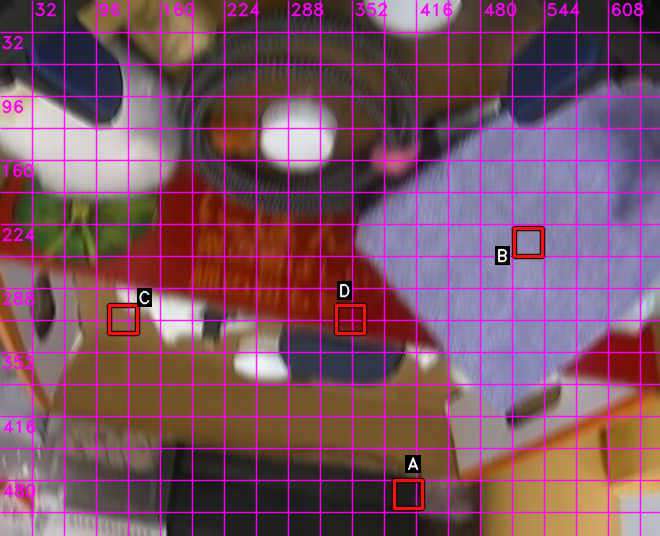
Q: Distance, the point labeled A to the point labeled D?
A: 44.5 cm
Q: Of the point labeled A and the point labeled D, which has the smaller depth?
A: the point labeled D
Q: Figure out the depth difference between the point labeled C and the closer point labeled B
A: 18.7 cm
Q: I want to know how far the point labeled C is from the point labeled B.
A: 29.1 cm
